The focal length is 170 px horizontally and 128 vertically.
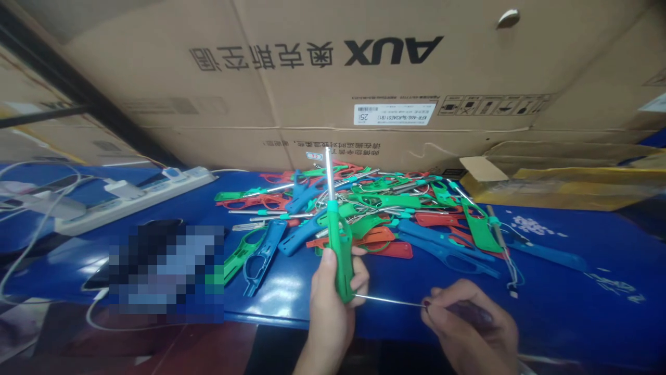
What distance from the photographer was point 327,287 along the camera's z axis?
176mm

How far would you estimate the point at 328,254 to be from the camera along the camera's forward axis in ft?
0.65

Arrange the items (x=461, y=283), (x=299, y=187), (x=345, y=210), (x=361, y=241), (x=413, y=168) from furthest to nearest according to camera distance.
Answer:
(x=413, y=168) > (x=299, y=187) > (x=345, y=210) > (x=361, y=241) > (x=461, y=283)

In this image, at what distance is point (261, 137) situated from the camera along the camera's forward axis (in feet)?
1.32

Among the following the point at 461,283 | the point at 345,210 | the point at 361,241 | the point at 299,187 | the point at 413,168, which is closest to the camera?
the point at 461,283

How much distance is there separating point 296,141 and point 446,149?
352 millimetres

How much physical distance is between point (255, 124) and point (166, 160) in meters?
0.40

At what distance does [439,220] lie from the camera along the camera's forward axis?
329mm

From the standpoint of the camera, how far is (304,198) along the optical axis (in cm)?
35.6

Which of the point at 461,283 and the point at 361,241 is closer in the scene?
the point at 461,283

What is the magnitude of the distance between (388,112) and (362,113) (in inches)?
1.93

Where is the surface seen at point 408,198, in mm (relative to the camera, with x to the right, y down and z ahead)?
(143, 30, 343)

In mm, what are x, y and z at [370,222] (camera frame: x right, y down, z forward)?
(61, 90, 320)

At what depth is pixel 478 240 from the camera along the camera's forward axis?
0.965 feet

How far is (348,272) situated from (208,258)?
316 mm

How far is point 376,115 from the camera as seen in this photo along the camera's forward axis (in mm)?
324

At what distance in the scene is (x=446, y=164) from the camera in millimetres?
420

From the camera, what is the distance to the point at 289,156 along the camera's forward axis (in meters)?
0.45

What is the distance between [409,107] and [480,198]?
30.2cm

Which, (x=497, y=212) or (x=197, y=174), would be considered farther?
(x=197, y=174)

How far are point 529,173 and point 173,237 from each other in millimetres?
630

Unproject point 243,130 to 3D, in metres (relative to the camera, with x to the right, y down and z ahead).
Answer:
(-0.223, -0.178, 0.391)

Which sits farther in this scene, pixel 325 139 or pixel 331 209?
pixel 325 139
